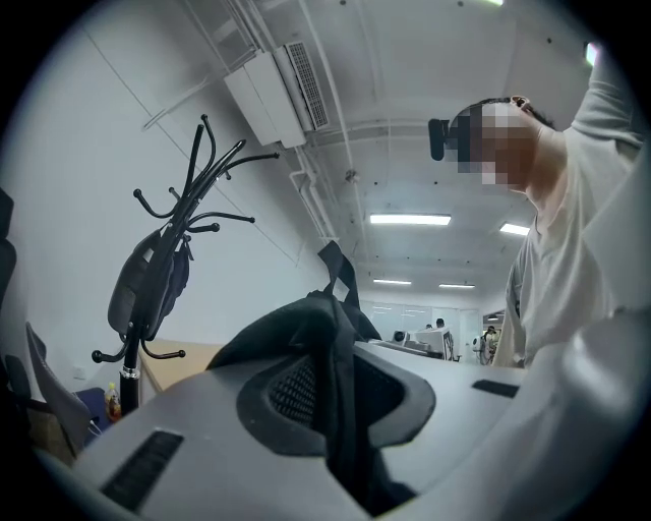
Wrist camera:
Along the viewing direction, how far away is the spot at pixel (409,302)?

~5309 millimeters

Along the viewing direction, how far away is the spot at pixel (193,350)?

~990 millimeters

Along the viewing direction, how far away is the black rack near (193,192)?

~316 millimeters

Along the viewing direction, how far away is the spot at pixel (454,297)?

~4794 millimeters

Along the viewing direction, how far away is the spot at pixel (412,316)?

~5128 millimeters

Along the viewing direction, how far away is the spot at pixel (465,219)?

~2668 millimeters

